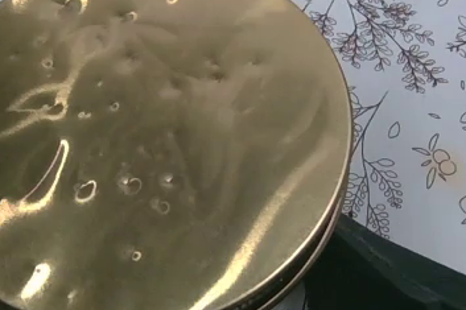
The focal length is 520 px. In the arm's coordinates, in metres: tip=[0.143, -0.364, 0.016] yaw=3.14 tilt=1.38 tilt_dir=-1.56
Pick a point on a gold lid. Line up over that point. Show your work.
Gold lid: pixel (136, 127)
Going straight down, the gripper lands at: (152, 208)
Offset right in the picture ≈ 0.002 m
Offset up in the picture ≈ -0.009 m (measured in the arm's xy plane; from this camera angle, the point appears above the landing spot)
Picture right, in the arm's axes = (cos(yaw), sin(yaw)) = (cos(3.14), sin(3.14)) = (-1.000, 0.002)
Picture up, in the arm's axes = (-sin(yaw), cos(yaw)) = (-0.002, -1.000)
Move = offset right × picture right + offset up × picture up = 0.002 × (-1.000, 0.002) + (-0.009) × (-0.002, -1.000) = (-0.002, 0.009) m
Target = tip + move = (0.143, -0.364) + (-0.002, 0.009) = (0.141, -0.355) m
Length of the move = √((-0.002)² + 0.009²) = 0.009 m
Lined up already (within 0.02 m)? 0.009 < 0.02, so yes
